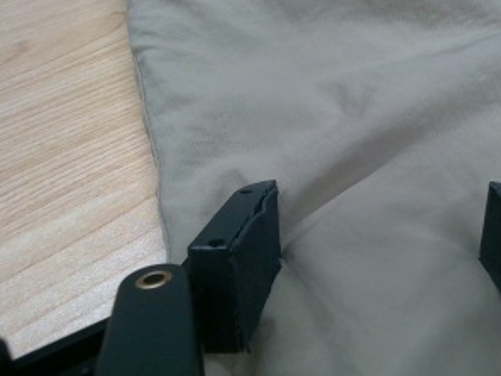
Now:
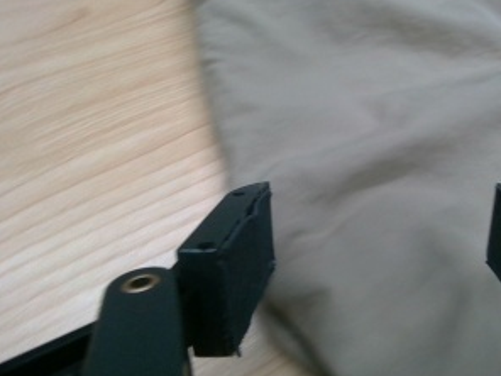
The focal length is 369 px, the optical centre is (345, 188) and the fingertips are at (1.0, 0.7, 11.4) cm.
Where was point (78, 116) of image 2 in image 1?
[6, 185]
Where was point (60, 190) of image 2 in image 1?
out of view
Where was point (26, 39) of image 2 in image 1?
out of view
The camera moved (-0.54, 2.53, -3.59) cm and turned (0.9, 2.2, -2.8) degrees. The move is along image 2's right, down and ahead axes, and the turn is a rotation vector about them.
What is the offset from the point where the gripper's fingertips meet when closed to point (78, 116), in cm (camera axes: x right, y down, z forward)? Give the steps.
Same point in image 1: (6, 185)
Lens distortion: small
Corrected for the turn = (6, 185) rotated by (-0.9, -2.2, 2.8) degrees = (-21, 173)
Parallax in x = -21 - 78 = -99 px
Pixels from centre = -21 - 345 = -366 px
Depth = (focal length · move right - pixels from centre · move ahead) / parallax = (369 · (-0.54) - (-366) · (-3.59)) / (-99) = (-199.26 - 1313.94) / (-99) = -1513.2 / (-99) = 15.3 cm
Right of the camera = (x - centre x) · depth / focal length = (78 - 345) · 15.3 / 369 = -11.1 cm
Down from the camera = (y - centre y) · depth / focal length = (116 - 188) · 15.3 / 369 = -3.0 cm
Offset = (right, down, depth) - fingertips = (-11.1, -3.0, 15.3) - (1.0, 0.7, 11.4) = (-12.1, -3.7, 3.9) cm
If I closed now, would that point be between the fingertips? no
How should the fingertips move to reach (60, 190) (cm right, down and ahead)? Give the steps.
Same point in image 1: out of view, so can't triangulate
Estimated depth ≈ 13.5 cm
Right of the camera ≈ -10.6 cm
Down from the camera ≈ 0.1 cm
Offset = (right, down, depth) - fingertips = (-10.6, 0.1, 13.5) - (1.0, 0.7, 11.4) = (-11.6, -0.6, 2.1) cm
If I closed now, would that point be between the fingertips? no
